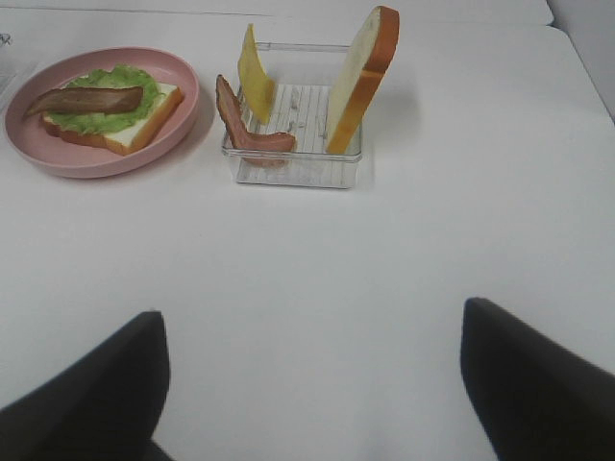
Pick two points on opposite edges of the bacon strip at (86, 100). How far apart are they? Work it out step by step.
Real size ≈ 12.2 cm
Edge pixels: (32, 102), (142, 98)
Size in pixels = sqrt((142 - 32)^2 + (102 - 98)^2) = 110 px
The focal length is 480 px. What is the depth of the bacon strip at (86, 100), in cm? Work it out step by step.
Distance from the camera = focal length * real size / size in pixels = 480 * 12.2 / 110 = 53.2 cm
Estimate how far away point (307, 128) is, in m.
0.538
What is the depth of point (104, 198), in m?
0.473
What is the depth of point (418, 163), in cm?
50.0
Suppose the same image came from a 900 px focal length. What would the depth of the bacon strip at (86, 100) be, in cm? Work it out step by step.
Distance from the camera = focal length * real size / size in pixels = 900 * 12.2 / 110 = 99.8 cm
